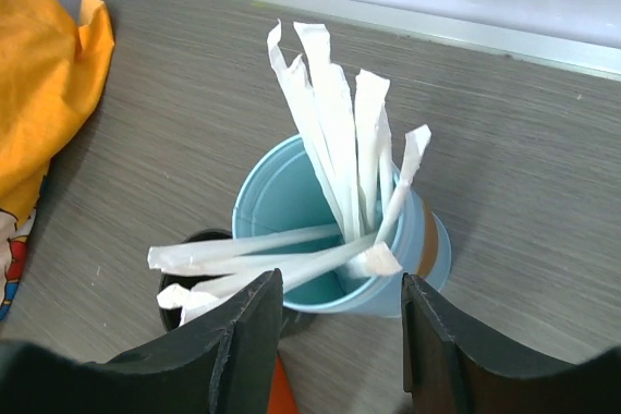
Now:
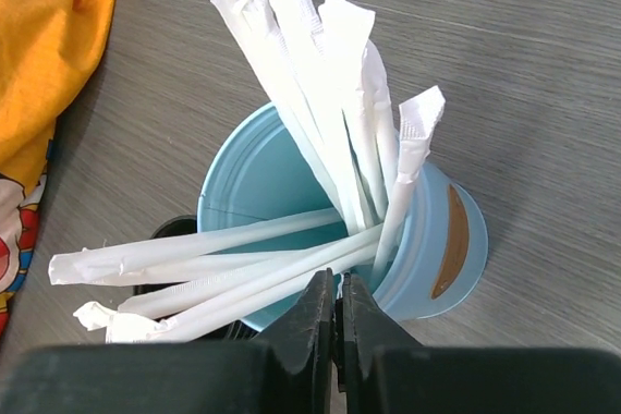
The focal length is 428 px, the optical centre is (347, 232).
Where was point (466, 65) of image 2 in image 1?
[428, 113]
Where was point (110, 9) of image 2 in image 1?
[107, 60]
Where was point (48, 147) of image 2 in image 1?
[42, 183]
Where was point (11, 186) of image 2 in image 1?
[6, 219]
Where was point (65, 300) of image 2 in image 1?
[55, 327]
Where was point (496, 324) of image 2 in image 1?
hidden
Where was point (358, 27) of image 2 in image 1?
[380, 90]
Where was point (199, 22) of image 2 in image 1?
[195, 73]
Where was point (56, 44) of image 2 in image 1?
[59, 89]
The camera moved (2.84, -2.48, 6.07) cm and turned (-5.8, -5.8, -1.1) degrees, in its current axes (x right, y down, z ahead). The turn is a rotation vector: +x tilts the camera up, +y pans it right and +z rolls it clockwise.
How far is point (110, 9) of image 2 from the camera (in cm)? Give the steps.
Match in image 1: (107, 60)
Lens distortion: small
Corrected for the turn = (107, 60) rotated by (5.8, 5.8, 1.1) degrees = (155, 13)
Shift in x = 155 - 110 = 45 px
Pixels from centre = 155 - 347 = -192 px
Depth = (focal length * move right - pixels from centre * move ahead) / shift = (428 * 2.84 - (-192) * 6.07) / 45 = (1215.52 - (-1165.44)) / 45 = 2380.96 / 45 = 52.9 cm
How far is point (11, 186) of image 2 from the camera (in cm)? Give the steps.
Match in image 1: (6, 219)
Lens distortion: small
Corrected for the turn = (6, 219) rotated by (5.8, 5.8, 1.1) degrees = (70, 172)
Shift in x = 70 - 11 = 59 px
Pixels from centre = 70 - 347 = -277 px
Depth = (focal length * move right - pixels from centre * move ahead) / shift = (428 * 2.84 - (-277) * 6.07) / 59 = (1215.52 - (-1681.39)) / 59 = 2896.91 / 59 = 49.1 cm
